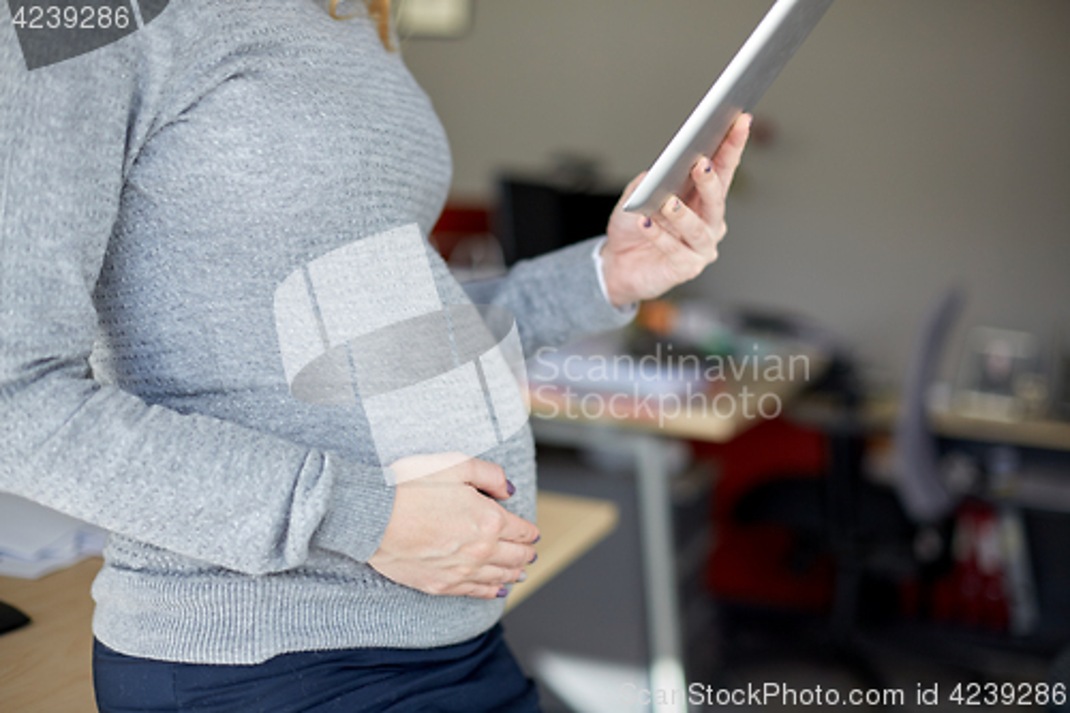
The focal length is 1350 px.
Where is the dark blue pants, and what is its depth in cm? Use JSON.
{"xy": [324, 681], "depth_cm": 108.8}
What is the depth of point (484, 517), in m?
1.092
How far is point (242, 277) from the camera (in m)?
1.056
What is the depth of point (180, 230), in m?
1.044
